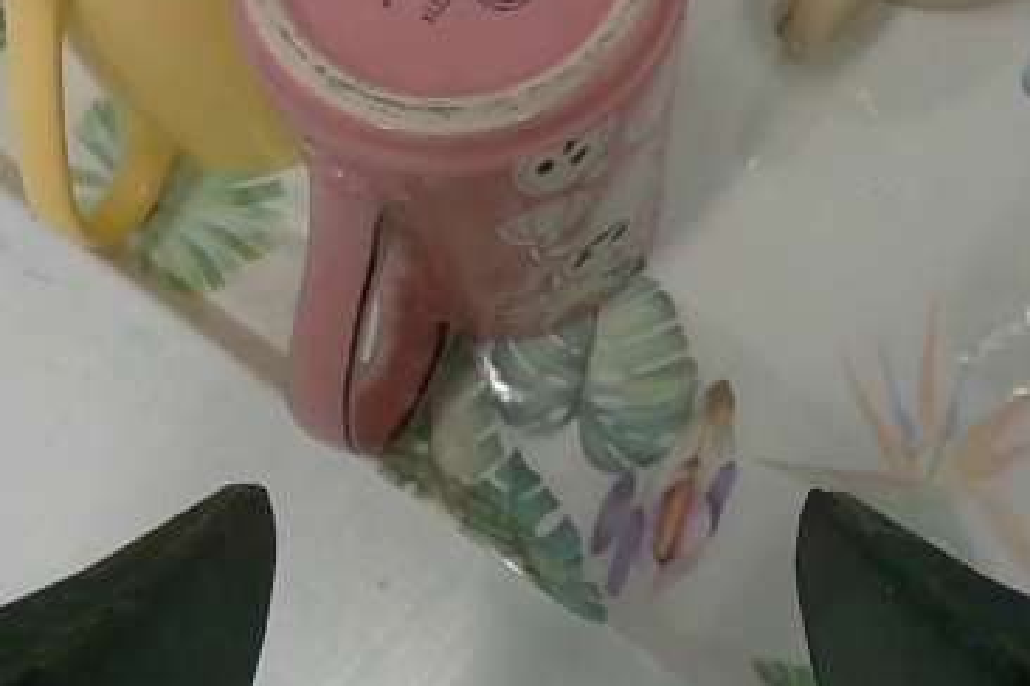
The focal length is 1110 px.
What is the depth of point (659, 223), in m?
0.304
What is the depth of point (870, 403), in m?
0.290
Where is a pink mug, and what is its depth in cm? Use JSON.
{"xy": [465, 15], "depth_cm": 19.4}
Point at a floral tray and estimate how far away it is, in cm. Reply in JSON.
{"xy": [932, 265], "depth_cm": 29.9}
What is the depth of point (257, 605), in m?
0.141
